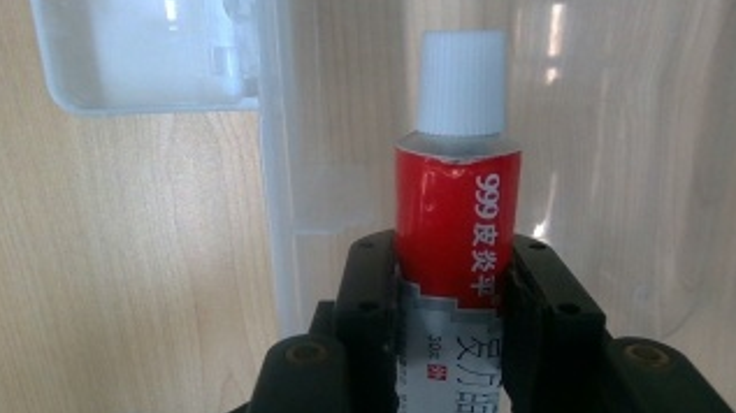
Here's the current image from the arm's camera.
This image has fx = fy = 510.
**3 centimeters of clearance, enough for the white cap? True or false?**
True.

**How far from the camera would you say the white cap is (centimeters)?**
8.3 centimeters.

**Work out how far the ointment tube is from the camera's viewpoint. In centimeters, please.**
8.6 centimeters.

